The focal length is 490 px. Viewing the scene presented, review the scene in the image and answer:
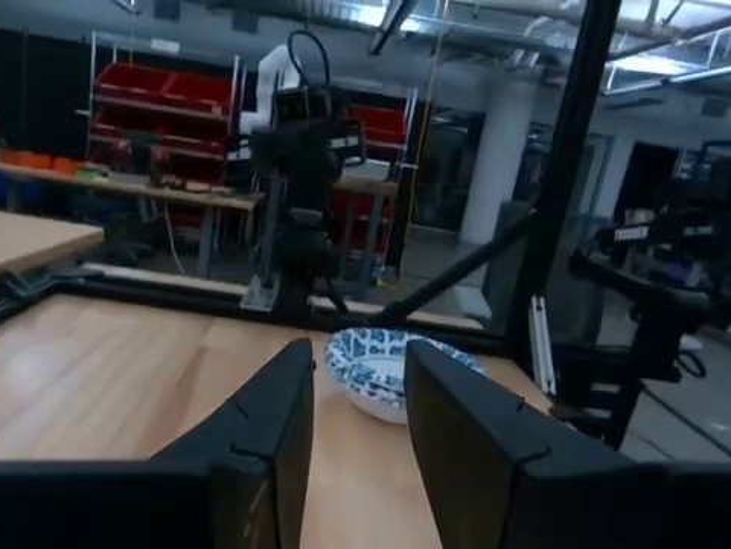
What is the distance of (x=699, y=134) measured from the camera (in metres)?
4.844

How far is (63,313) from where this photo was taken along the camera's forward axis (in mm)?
663

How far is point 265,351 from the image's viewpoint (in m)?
0.671

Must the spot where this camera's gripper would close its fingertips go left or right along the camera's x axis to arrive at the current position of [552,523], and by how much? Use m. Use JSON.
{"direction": "right", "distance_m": 0.019}

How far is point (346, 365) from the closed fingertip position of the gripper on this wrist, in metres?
0.461

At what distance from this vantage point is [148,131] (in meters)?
3.510

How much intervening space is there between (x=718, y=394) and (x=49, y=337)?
3623mm

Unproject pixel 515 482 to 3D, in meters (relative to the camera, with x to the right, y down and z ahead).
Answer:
(0.018, 0.026, 0.062)

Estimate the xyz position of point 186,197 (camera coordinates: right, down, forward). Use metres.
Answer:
(-1.047, -0.449, 2.799)

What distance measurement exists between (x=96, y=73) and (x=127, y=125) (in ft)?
1.984

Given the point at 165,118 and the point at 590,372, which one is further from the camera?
the point at 165,118

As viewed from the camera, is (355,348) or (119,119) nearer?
(355,348)

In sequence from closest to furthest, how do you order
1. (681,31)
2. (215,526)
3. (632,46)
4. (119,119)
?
(215,526)
(119,119)
(681,31)
(632,46)

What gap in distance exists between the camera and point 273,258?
2.423 feet

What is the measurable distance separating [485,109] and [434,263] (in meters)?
1.827

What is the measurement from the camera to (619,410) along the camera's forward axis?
2.744 ft

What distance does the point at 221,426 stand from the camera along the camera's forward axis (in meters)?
0.065

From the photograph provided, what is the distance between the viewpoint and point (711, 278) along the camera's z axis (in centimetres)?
80.0

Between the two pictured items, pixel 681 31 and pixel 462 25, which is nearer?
pixel 681 31

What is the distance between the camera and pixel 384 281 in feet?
11.781

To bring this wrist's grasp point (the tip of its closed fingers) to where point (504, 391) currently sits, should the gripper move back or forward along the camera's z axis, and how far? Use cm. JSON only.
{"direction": "back", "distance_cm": 2.7}

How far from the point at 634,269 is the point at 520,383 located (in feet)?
1.079

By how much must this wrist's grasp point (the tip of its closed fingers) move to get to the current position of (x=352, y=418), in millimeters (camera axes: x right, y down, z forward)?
(-16, 138, 431)

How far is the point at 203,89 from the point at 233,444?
4072mm

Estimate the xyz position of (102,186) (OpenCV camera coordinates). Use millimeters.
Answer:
(-1525, -509, 2735)

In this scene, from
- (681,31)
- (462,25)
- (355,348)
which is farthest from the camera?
(462,25)

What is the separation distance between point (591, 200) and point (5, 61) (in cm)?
515.1
